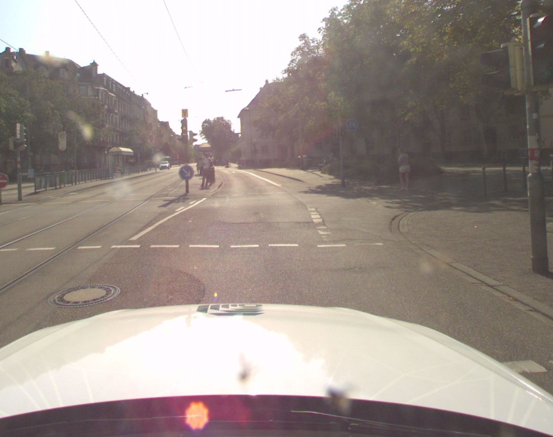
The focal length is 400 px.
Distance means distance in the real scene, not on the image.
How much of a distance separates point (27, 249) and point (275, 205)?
7475 millimetres

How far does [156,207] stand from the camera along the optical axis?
12.6m

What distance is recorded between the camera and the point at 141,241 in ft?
24.4

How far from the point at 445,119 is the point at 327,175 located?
2689 centimetres

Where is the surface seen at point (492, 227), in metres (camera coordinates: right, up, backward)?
(4.00, -0.10, -8.29)

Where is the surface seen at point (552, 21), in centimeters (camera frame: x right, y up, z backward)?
(323, 231, -489)

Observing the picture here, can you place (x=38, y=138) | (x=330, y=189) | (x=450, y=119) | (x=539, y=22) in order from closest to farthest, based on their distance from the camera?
(x=539, y=22) → (x=330, y=189) → (x=38, y=138) → (x=450, y=119)

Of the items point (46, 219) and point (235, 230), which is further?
point (46, 219)

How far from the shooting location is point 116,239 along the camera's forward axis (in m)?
7.61

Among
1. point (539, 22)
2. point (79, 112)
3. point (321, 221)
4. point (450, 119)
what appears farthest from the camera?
point (450, 119)

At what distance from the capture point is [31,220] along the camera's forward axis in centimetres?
1038

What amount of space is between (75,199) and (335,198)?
1113 centimetres

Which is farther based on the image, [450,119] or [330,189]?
[450,119]

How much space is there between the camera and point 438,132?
48758mm

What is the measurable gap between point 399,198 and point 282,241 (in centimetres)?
764

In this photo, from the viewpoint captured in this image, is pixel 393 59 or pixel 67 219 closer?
pixel 67 219

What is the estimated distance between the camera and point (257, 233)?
8.12 metres

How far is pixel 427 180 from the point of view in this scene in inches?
860

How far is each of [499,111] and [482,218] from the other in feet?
139

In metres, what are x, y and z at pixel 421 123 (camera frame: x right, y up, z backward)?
(18.93, 12.61, -54.68)

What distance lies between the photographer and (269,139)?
71.3 meters

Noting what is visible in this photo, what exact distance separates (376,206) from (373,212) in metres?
1.20

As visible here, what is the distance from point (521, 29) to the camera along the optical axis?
5082mm
